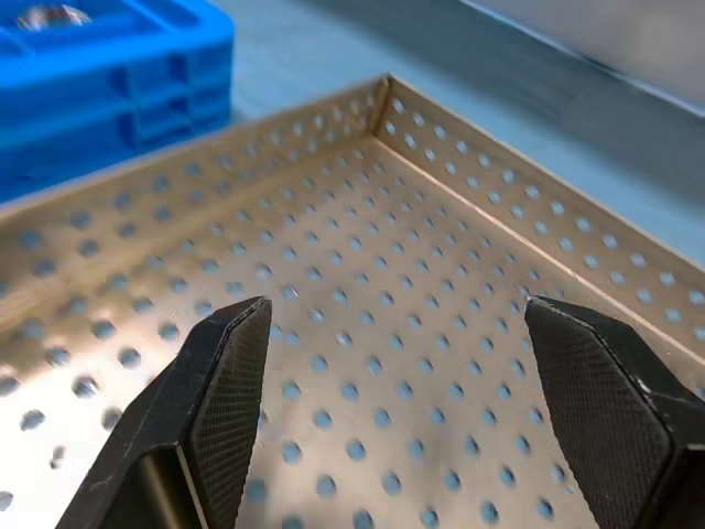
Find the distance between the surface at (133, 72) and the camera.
about 6.4 inches
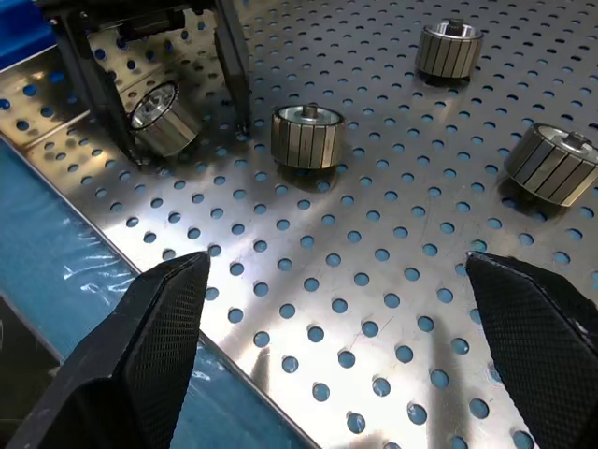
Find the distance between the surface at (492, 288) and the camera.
about 3.5 inches
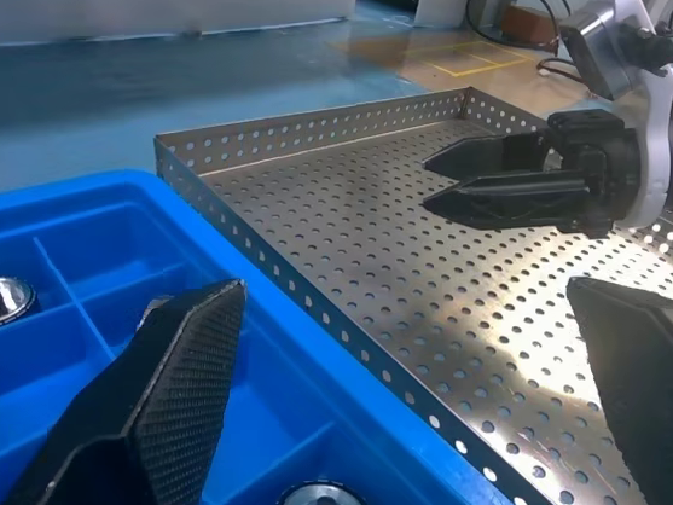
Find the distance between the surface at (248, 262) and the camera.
about 9.0 inches
